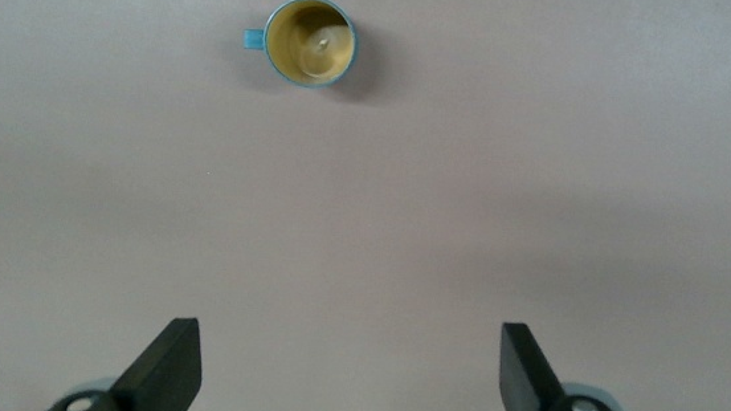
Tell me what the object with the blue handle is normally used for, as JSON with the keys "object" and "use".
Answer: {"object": "mug", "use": "holding drinks"}
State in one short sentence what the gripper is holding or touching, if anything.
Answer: The gripper is not holding anything; its jaws are open and empty.
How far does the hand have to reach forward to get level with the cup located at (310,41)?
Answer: about 16.1 inches
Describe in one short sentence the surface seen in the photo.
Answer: It is a plain, smooth, pale greyish surface.
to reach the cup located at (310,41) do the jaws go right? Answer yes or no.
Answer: no
